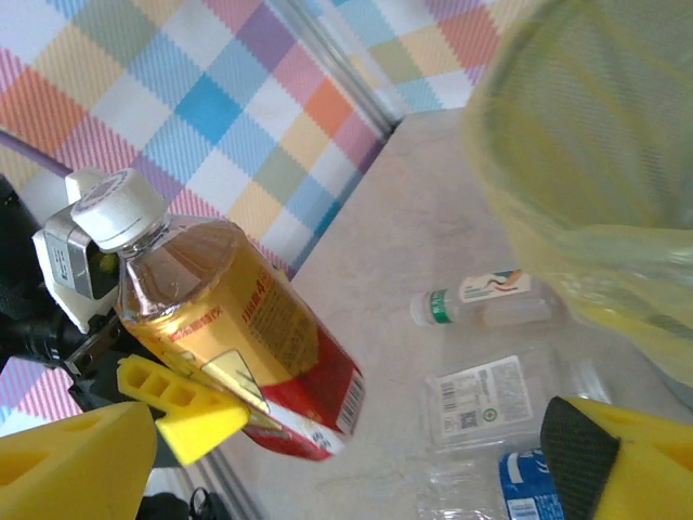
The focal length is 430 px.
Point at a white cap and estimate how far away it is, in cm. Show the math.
Pixel: (121, 206)
Endpoints: (90, 236), (147, 183)
Size in pixels = √((147 - 90)² + (236 - 183)²) = 78 px
Physical size ≈ 2.9 cm
Depth = focal length × physical size / size in pixels = 430 × 2.9 / 78 = 16.0 cm
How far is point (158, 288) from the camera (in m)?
0.173
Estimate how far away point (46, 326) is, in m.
0.253
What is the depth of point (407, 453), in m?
0.461
